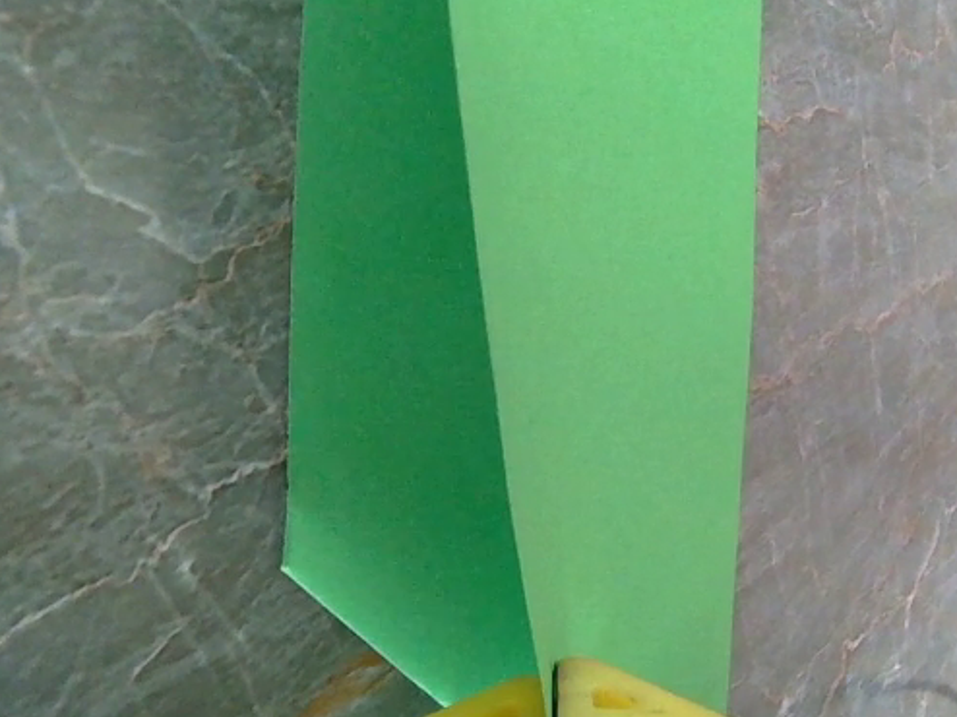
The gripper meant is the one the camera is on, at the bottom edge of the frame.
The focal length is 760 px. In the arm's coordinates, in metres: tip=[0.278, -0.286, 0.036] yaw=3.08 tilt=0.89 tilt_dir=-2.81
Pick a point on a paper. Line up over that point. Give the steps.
Paper: at (607, 303)
Going straight down, the gripper lands at: (487, 666)
Offset right in the image ≈ 0.027 m
Offset up in the image ≈ 0.049 m
Image right, in the arm's axes = (cos(yaw), sin(yaw)) = (cos(3.08), sin(3.08)) = (-0.998, 0.062)
Image up, in the arm's axes = (-sin(yaw), cos(yaw)) = (-0.062, -0.998)
Move = offset right × image right + offset up × image up = 0.027 × (-0.998, 0.062) + 0.049 × (-0.062, -0.998) = (-0.030, -0.047) m
New position = tip + move = (0.278, -0.286) + (-0.030, -0.047) = (0.248, -0.333) m
Length of the move = √((-0.030)² + (-0.047)²) = 0.056 m
Lined up to begin with (within 0.02 m)? 0.056 ≥ 0.02, so no
